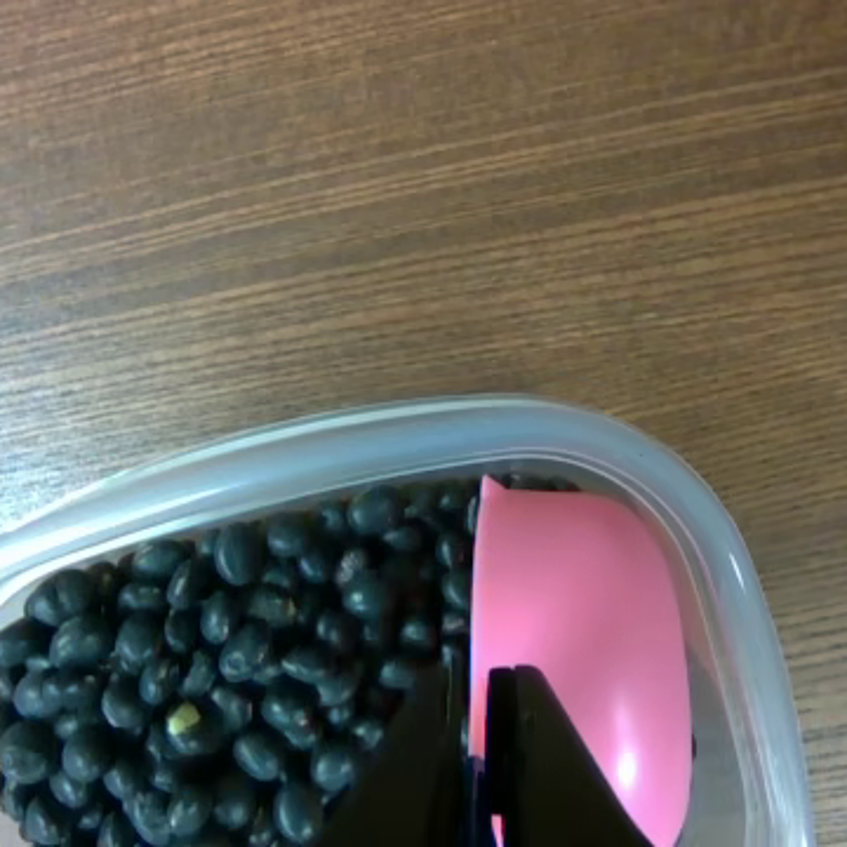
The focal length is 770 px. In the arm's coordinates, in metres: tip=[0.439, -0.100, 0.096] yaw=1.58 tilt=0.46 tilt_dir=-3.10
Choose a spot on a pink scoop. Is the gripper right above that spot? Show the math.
Pink scoop: pixel (572, 596)
Where the gripper would land: (487, 635)
Error right in the picture: about 0.015 m
Error up in the picture: about 0.007 m
Picture right, in the arm's axes = (cos(yaw), sin(yaw)) = (cos(1.58), sin(1.58)) = (-0.009, 1.000)
Picture up, in the arm's axes = (-sin(yaw), cos(yaw)) = (-1.000, -0.009)
Move = error right * picture right + error up * picture up = 0.015 * (-0.009, 1.000) + 0.007 * (-1.000, -0.009) = (-0.007, 0.015) m
Goal = tip + move = (0.439, -0.100) + (-0.007, 0.015) = (0.432, -0.085) m
Distance to move = sqrt((-0.007)^2 + 0.015^2) = 0.017 m
Lined up (within 0.02 m)? 0.017 < 0.02, so yes
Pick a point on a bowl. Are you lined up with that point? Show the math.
Bowl: pixel (299, 459)
Where the gripper would land: (487, 635)
Error right in the picture: about -0.032 m
Error up in the picture: about 0.029 m
Picture right, in the arm's axes = (cos(yaw), sin(yaw)) = (cos(1.58), sin(1.58)) = (-0.009, 1.000)
Picture up, in the arm's axes = (-sin(yaw), cos(yaw)) = (-1.000, -0.009)
Move = error right * picture right + error up * picture up = -0.032 * (-0.009, 1.000) + 0.029 * (-1.000, -0.009) = (-0.029, -0.032) m
Goal = tip + move = (0.439, -0.100) + (-0.029, -0.032) = (0.410, -0.132) m
Distance to move = sqrt((-0.029)^2 + (-0.032)^2) = 0.043 m
Lined up (within 0.02 m)? 0.043 >= 0.02, so no
